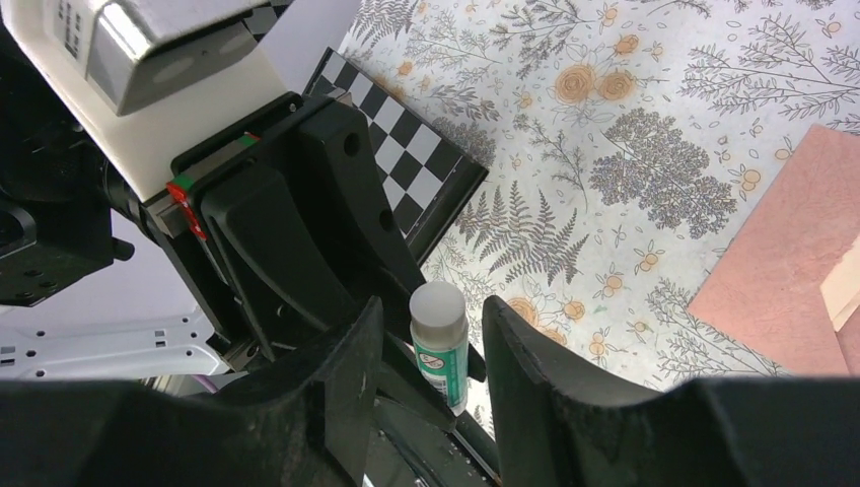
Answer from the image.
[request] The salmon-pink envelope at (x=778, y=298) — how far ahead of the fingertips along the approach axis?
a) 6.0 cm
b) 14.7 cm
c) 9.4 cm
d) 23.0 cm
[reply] c)
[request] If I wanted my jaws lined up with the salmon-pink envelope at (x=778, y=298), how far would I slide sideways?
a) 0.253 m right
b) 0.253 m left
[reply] a)
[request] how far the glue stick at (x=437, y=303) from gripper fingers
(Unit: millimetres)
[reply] 11 mm.
